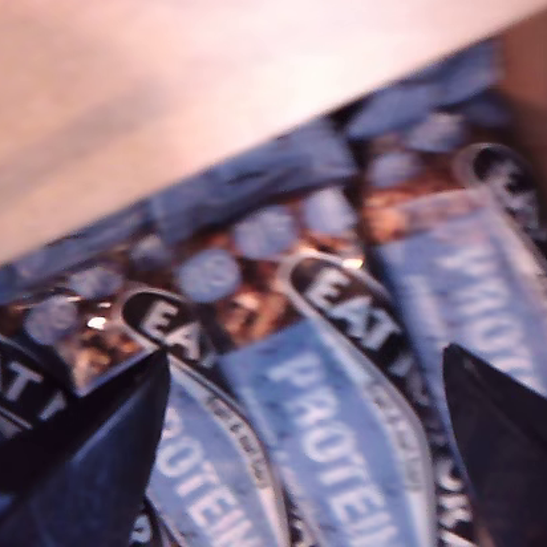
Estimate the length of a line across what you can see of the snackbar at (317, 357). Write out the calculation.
True size ≈ 4.0 cm
Edges: (232, 387), (400, 330)
Size in pixels = √((400 - 232)² + (387 - 330)²) = 177 px
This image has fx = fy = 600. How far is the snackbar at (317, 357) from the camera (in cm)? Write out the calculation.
Distance from the camera = focal length · true size / size in pixels = 600 · 4.0 / 177 = 13.6 cm
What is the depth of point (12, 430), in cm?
14.0
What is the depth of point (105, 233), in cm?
14.2
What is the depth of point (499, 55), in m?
0.130
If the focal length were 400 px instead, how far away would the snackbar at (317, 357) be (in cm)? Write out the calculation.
Distance from the camera = focal length · true size / size in pixels = 400 · 4.0 / 177 = 9.0 cm
